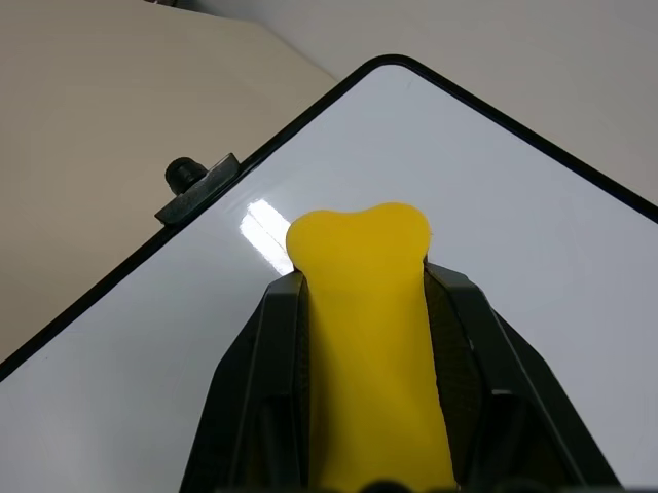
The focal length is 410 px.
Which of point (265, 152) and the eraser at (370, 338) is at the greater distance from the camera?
Comparing how far point (265, 152) and the eraser at (370, 338) are from the camera, the farther is point (265, 152).
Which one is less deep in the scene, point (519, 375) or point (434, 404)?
Of the two, point (519, 375) and point (434, 404), the one nearest the camera is point (519, 375).
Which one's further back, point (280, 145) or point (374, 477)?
Depth comparison of point (280, 145) and point (374, 477): the farther is point (280, 145).
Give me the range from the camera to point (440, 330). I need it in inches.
Measured from the camera, point (440, 330) is 3.3 inches away.
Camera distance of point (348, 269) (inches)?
Point (348, 269) appears at a camera distance of 3.9 inches.
